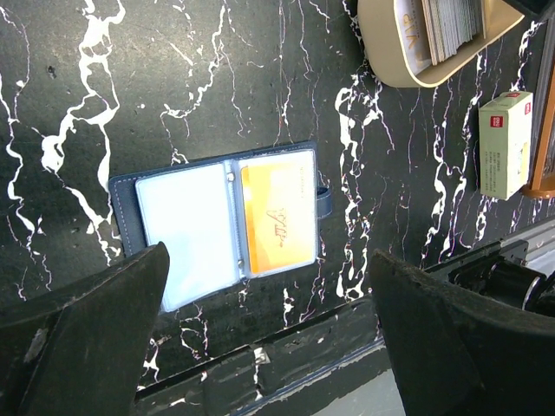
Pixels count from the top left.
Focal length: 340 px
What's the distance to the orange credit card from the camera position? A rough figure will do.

0.26 metres

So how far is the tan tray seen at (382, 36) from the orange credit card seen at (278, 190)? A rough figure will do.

0.14 metres

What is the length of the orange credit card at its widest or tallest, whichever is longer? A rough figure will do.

0.08 metres

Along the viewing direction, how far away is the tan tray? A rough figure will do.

0.25 metres

